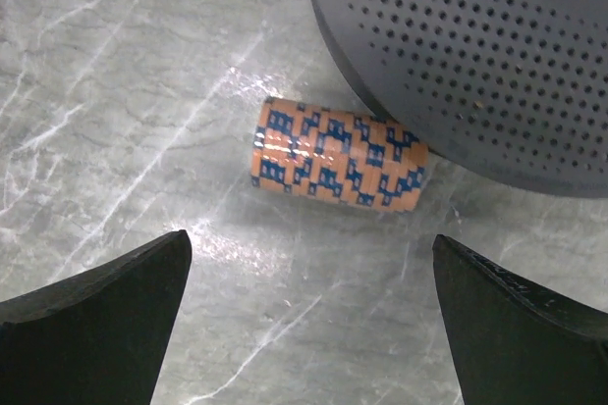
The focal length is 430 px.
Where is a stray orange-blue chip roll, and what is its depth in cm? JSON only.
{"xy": [341, 155], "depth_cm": 16.4}
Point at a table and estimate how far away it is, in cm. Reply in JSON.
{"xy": [59, 132], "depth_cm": 20.3}
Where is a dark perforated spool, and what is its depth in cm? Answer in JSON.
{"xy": [540, 75], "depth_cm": 13.1}
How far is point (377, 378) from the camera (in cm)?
22.7
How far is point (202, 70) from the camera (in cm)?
19.6
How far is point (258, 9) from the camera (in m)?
0.191
